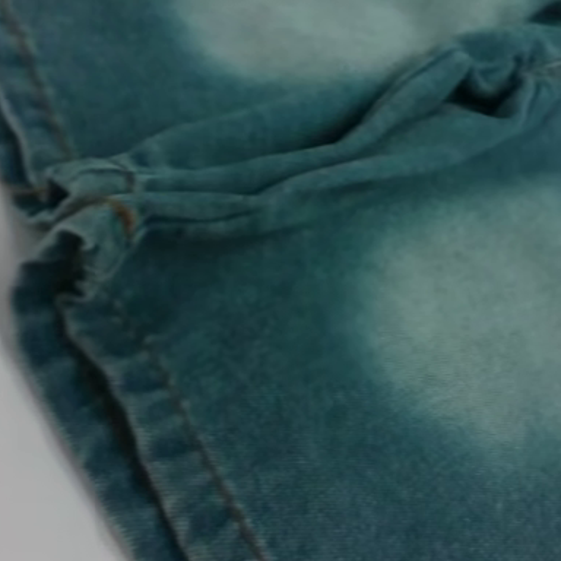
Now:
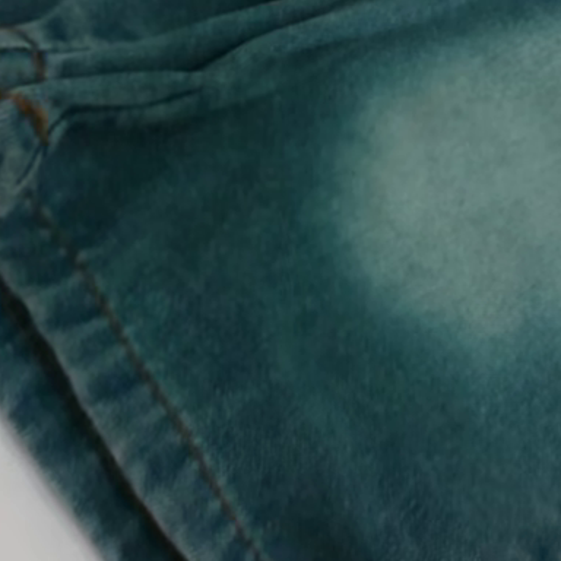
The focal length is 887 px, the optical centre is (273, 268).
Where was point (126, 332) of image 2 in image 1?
[184, 405]
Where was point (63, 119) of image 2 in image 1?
[144, 225]
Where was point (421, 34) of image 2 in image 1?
[424, 191]
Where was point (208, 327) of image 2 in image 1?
[253, 412]
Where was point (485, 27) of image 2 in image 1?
[477, 189]
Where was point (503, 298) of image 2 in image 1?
[509, 410]
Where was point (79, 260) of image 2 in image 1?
[146, 342]
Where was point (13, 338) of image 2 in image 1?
[89, 403]
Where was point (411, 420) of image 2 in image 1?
[433, 507]
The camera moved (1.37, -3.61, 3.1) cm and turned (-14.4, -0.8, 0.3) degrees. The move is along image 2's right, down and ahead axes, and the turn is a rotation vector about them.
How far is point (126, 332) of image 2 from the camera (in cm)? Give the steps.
In image 1: (184, 405)
Lens distortion: small
Corrected for the turn = (184, 405) rotated by (14.4, 0.8, -0.3) degrees = (197, 181)
Disparity in y = 181 − 332 = -151 px
Pixels from centre = 181 − 268 = -87 px
Depth = (focal length × move down − pixels from centre × move ahead) / disparity = (887 × (-3.61) − (-87) × 3.1) / (-151) = (-3202.07 − (-269.7)) / (-151) = -2932.37 / (-151) = 19.4 cm
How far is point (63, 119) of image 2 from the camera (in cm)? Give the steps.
In image 1: (144, 225)
Lens distortion: small
Corrected for the turn = (144, 225) rotated by (14.4, 0.8, -0.3) degrees = (150, -5)
Disparity in y = -5 − 119 = -124 px
Pixels from centre = -5 − 268 = -273 px
Depth = (focal length × move down − pixels from centre × move ahead) / disparity = (887 × (-3.61) − (-273) × 3.1) / (-124) = (-3202.07 − (-846.3)) / (-124) = -2355.77 / (-124) = 19.0 cm
